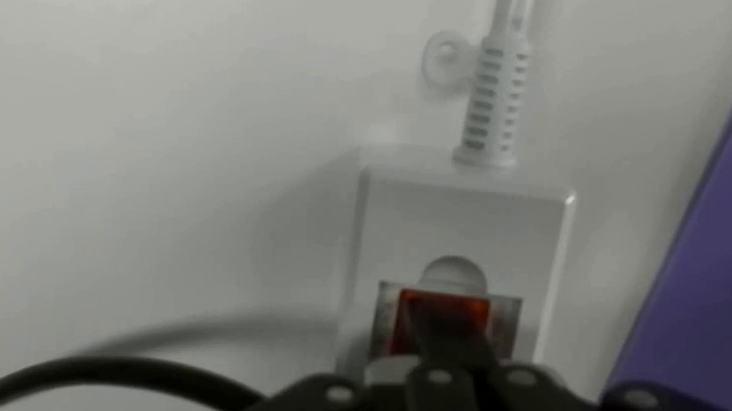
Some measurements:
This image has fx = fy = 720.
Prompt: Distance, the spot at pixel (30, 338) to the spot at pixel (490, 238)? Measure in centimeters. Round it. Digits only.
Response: 14

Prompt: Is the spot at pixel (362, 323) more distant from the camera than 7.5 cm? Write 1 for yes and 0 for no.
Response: 1

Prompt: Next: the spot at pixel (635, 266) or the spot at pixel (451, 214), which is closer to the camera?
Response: spot at pixel (451, 214)

